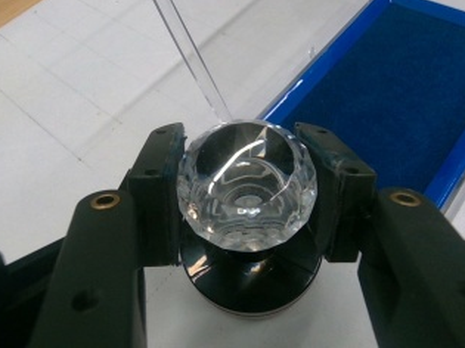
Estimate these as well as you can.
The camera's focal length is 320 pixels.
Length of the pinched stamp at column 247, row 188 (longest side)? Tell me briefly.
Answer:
6 cm, roughly.
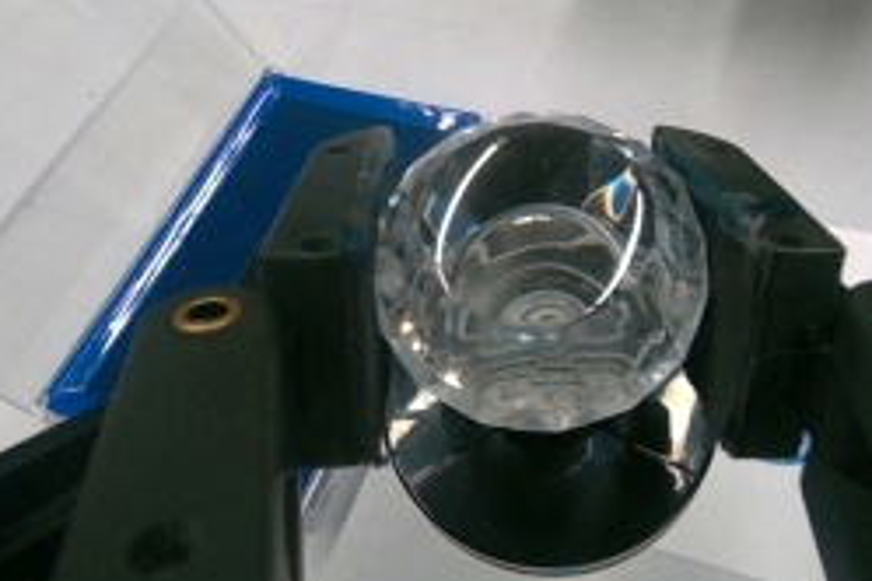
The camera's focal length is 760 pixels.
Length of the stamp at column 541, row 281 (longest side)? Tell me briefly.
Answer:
6 cm, roughly.
